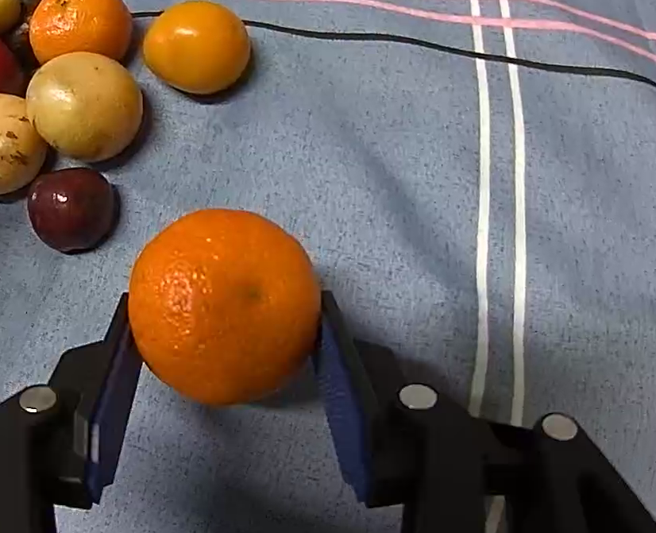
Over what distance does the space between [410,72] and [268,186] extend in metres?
0.071

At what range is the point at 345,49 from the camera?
18.2 cm

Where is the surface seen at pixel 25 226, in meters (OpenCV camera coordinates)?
(-0.117, -0.012, 0.164)

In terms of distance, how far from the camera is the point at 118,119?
15.6cm

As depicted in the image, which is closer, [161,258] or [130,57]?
[161,258]

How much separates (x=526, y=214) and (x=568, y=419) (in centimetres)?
9.3

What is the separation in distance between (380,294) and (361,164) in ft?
0.150

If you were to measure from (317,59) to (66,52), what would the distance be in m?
0.105

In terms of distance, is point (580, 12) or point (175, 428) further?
point (580, 12)

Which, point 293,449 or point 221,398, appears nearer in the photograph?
point 221,398

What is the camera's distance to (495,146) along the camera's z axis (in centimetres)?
16.4

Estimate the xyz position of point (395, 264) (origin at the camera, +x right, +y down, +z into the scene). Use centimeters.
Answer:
(2.1, 0.0, 15.3)

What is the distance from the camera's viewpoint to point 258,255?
10.1 centimetres

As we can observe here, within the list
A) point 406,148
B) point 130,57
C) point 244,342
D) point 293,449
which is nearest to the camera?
point 244,342

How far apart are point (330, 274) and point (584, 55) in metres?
0.137

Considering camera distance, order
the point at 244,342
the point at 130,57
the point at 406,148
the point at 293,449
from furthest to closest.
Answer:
the point at 130,57
the point at 406,148
the point at 293,449
the point at 244,342

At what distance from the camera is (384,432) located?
0.078 meters

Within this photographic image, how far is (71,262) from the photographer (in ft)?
0.519

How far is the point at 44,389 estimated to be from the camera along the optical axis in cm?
7.3

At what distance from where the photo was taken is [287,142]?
0.169 metres

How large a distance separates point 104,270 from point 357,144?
99 millimetres

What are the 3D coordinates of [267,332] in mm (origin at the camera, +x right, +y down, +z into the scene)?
(-12, 13, 98)

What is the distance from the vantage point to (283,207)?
16.2 cm
